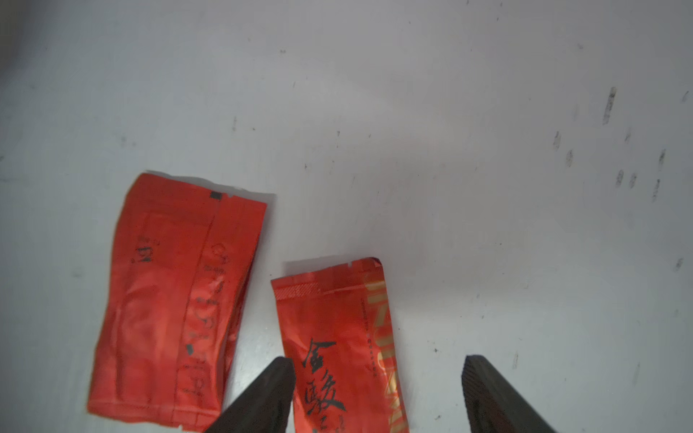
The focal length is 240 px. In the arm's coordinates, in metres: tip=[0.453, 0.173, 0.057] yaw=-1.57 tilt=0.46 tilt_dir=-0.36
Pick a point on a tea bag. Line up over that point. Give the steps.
Tea bag: pixel (337, 349)
Spot straight below the gripper: (354, 326)
Gap right in the picture ≈ -0.008 m
Gap up in the picture ≈ -0.010 m
Picture right, in the arm's axes = (cos(yaw), sin(yaw)) = (cos(-1.57), sin(-1.57)) = (0.001, -1.000)
Picture up, in the arm's axes = (-sin(yaw), cos(yaw)) = (1.000, 0.001)
Move = gap right × picture right + gap up × picture up = -0.008 × (0.001, -1.000) + (-0.010) × (1.000, 0.001) = (-0.010, 0.008) m
Target = tip + move = (0.453, 0.173) + (-0.010, 0.008) = (0.443, 0.181) m
Distance to move = √((-0.010)² + 0.008²) = 0.013 m
Lined up before moving (within 0.02 m)? 0.013 < 0.02, so yes
